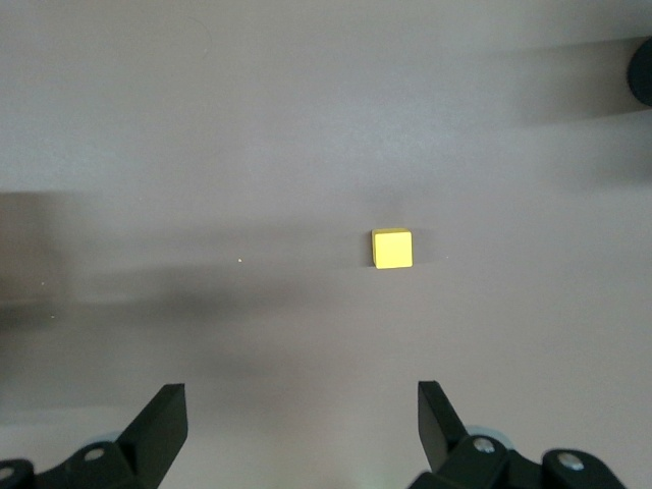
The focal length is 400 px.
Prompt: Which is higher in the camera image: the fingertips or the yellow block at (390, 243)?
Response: the yellow block at (390, 243)

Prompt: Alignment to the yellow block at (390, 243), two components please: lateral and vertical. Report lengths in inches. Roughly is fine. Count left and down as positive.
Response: (-4, -1)

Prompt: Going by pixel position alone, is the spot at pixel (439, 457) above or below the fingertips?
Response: below

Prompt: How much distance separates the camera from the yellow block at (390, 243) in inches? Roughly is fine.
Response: 21

